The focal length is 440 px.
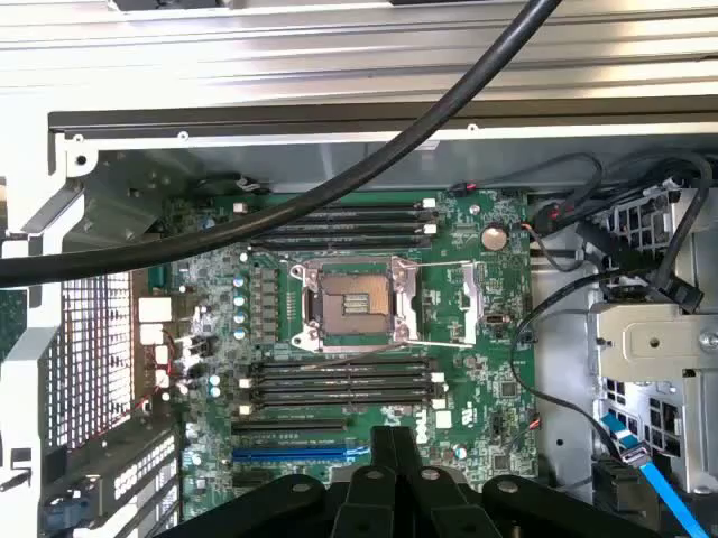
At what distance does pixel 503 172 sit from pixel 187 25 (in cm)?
30.1

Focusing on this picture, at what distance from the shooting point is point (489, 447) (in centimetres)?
35.4

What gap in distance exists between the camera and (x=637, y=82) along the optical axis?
0.38 m

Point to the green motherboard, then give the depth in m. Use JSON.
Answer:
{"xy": [494, 371], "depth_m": 0.357}

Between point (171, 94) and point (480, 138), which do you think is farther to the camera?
point (171, 94)

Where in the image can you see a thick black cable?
(337,185)

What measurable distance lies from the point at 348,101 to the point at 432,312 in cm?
19.3

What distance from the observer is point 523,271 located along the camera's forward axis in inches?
14.15

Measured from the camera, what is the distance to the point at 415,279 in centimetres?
35.3

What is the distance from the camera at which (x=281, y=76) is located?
1.248ft

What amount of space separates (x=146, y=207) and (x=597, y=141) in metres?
0.27

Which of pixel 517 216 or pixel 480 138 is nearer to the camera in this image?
pixel 480 138

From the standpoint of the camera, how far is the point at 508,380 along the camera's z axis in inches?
14.05

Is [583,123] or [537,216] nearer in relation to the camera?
[583,123]

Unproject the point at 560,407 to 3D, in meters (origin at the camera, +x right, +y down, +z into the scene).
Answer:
(0.169, 0.111, 0.366)

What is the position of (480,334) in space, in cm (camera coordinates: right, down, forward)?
(9.9, 4.9, 35.8)

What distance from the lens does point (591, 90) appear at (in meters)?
0.38

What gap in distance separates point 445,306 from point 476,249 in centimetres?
5.3

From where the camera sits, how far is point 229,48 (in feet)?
1.25
